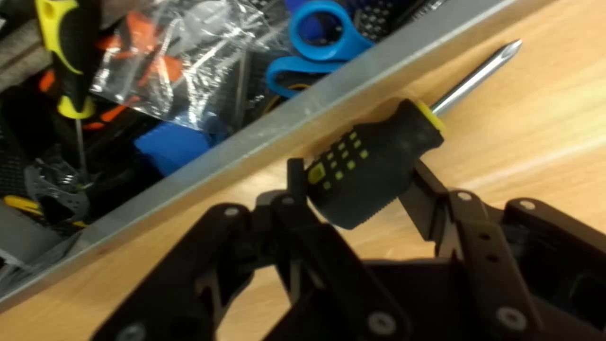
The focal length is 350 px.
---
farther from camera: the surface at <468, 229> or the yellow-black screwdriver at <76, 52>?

I'd go with the yellow-black screwdriver at <76, 52>.

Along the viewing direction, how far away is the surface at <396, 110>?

That's 6.0 inches.

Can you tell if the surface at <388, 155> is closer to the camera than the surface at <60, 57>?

Yes.

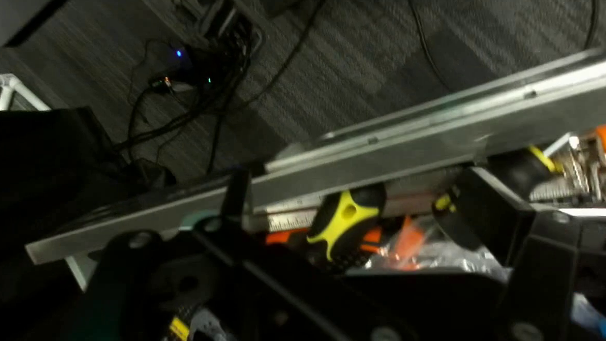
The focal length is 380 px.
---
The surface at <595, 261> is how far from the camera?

I'd say 4.0 inches.

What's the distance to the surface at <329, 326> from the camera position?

Close to 2.8 inches.

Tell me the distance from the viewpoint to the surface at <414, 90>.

I'd say 39.3 inches.

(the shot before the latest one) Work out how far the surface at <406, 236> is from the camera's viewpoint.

Its depth is about 7.9 inches.

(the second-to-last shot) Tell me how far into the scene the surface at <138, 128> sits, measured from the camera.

The depth is 12.4 inches.

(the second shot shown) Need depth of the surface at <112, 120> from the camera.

The depth is 52.3 inches.

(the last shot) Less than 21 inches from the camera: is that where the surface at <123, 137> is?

No.

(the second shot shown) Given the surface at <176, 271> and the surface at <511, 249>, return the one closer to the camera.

The surface at <176, 271>, by the look of it.

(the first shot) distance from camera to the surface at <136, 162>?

Roughly 12.8 inches.

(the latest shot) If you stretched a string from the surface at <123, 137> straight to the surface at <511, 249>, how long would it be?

Roughly 55.2 inches in a straight line.

